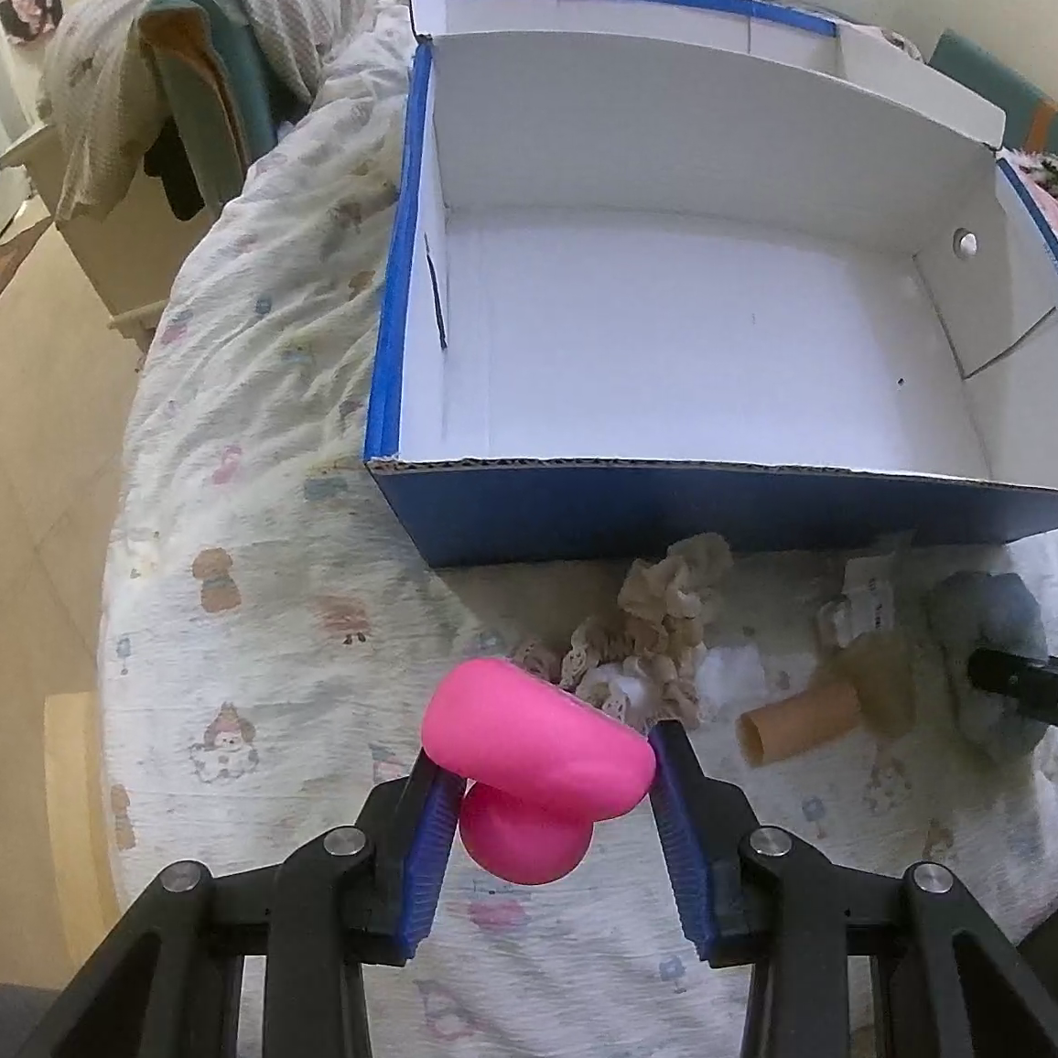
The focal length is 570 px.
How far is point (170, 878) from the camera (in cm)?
6.1
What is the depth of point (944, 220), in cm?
25.1
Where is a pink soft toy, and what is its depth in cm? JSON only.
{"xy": [534, 750], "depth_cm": 8.9}
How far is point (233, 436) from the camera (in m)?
0.244
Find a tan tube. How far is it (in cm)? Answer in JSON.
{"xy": [792, 728], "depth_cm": 20.9}
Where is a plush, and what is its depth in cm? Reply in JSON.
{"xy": [987, 613], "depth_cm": 20.6}
